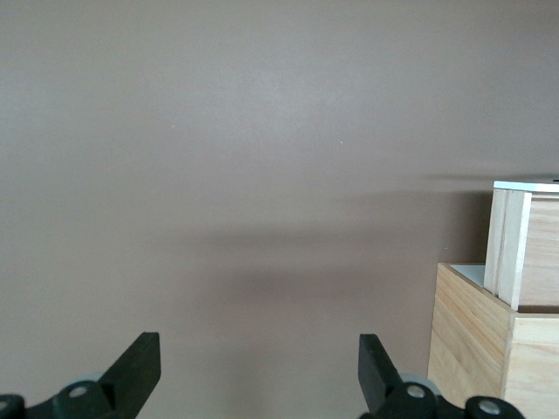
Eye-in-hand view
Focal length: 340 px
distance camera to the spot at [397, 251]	57.9 cm
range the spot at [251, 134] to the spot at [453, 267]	40.1 cm
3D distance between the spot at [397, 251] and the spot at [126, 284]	47.4 cm
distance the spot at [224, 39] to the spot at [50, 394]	70.4 cm
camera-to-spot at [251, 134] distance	54.1 cm
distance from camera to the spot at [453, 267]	56.7 cm
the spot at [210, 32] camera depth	51.2 cm
